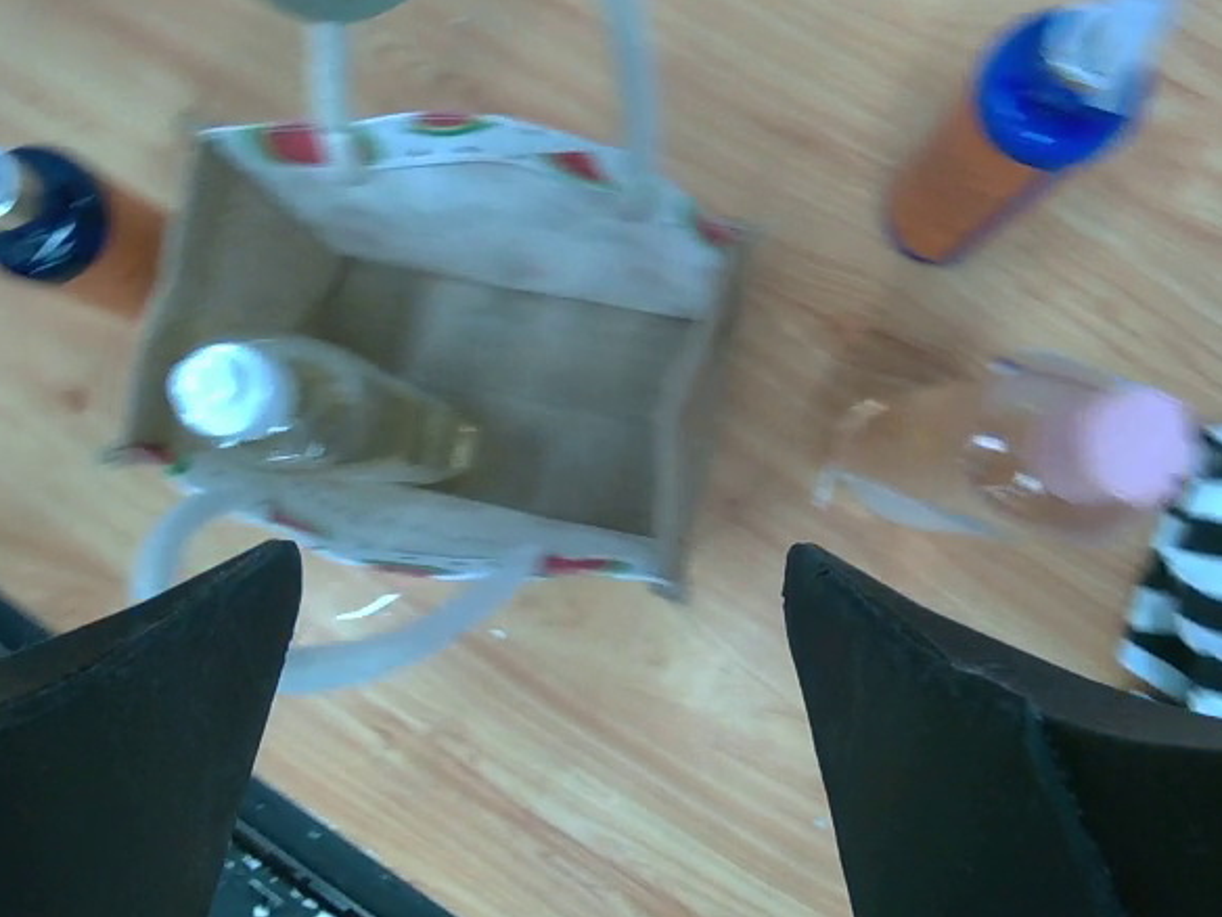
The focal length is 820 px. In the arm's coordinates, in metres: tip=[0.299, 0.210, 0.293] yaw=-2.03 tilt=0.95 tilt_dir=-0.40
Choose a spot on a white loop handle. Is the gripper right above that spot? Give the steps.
White loop handle: pixel (335, 664)
Going straight down, the gripper lands at: (589, 548)
Offset right in the picture ≈ -0.145 m
Offset up in the picture ≈ -0.066 m
Picture right, in the arm's axes = (cos(yaw), sin(yaw)) = (cos(-2.03), sin(-2.03)) = (-0.443, -0.896)
Picture up, in the arm's axes = (-sin(yaw), cos(yaw)) = (0.896, -0.443)
Move = offset right · picture right + offset up · picture up = -0.145 · (-0.443, -0.896) + (-0.066) · (0.896, -0.443) = (0.005, 0.159) m
Goal = tip + move = (0.299, 0.210) + (0.005, 0.159) = (0.304, 0.369) m
Length of the move = √(0.005² + 0.159²) = 0.159 m
Lined up (within 0.02 m)? 0.159 ≥ 0.02, so no
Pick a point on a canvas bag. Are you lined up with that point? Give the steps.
Canvas bag: pixel (511, 264)
Going straight down, the gripper lands at: (589, 548)
Offset right in the picture ≈ -0.044 m
Offset up in the picture ≈ 0.137 m
Picture right, in the arm's axes = (cos(yaw), sin(yaw)) = (cos(-2.03), sin(-2.03)) = (-0.443, -0.896)
Picture up, in the arm's axes = (-sin(yaw), cos(yaw)) = (0.896, -0.443)
Move = offset right · picture right + offset up · picture up = -0.044 · (-0.443, -0.896) + 0.137 · (0.896, -0.443) = (0.142, -0.021) m
Goal = tip + move = (0.299, 0.210) + (0.142, -0.021) = (0.441, 0.189) m
Length of the move = √(0.142² + (-0.021)²) = 0.144 m
Lined up (within 0.02 m)? 0.144 ≥ 0.02, so no
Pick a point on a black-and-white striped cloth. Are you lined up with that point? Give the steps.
Black-and-white striped cloth: pixel (1187, 643)
Going straight down, the gripper lands at: (589, 548)
Offset right in the picture ≈ 0.266 m
Offset up in the picture ≈ -0.045 m
Picture right, in the arm's axes = (cos(yaw), sin(yaw)) = (cos(-2.03), sin(-2.03)) = (-0.443, -0.896)
Picture up, in the arm's axes = (-sin(yaw), cos(yaw)) = (0.896, -0.443)
Move = offset right · picture right + offset up · picture up = 0.266 · (-0.443, -0.896) + (-0.045) · (0.896, -0.443) = (-0.158, -0.218) m
Goal = tip + move = (0.299, 0.210) + (-0.158, -0.218) = (0.141, -0.008) m
Length of the move = √((-0.158)² + (-0.218)²) = 0.269 m
Lined up (within 0.02 m)? 0.269 ≥ 0.02, so no
